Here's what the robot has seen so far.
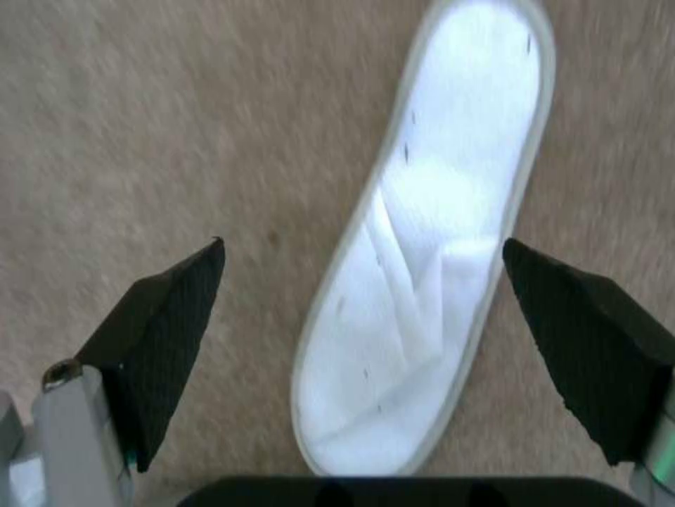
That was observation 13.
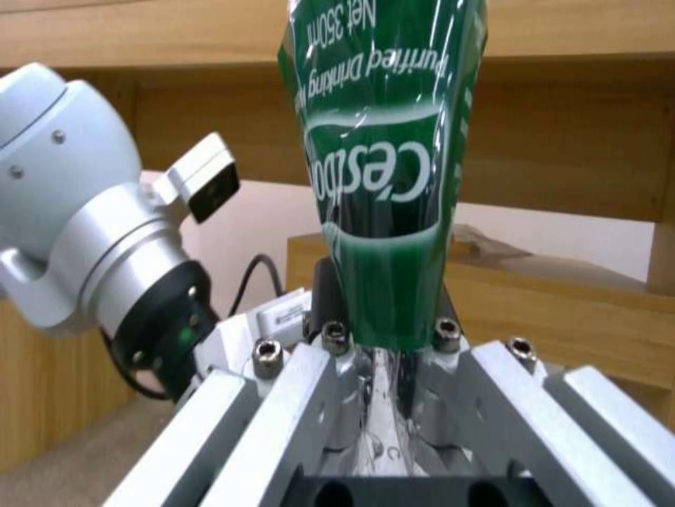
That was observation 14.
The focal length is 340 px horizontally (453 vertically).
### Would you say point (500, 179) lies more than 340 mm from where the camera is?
yep

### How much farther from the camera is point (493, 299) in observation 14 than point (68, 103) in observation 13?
189 mm

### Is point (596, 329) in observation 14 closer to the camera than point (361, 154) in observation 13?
nope

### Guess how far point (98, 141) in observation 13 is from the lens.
324 mm

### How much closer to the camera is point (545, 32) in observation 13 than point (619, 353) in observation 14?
260 mm

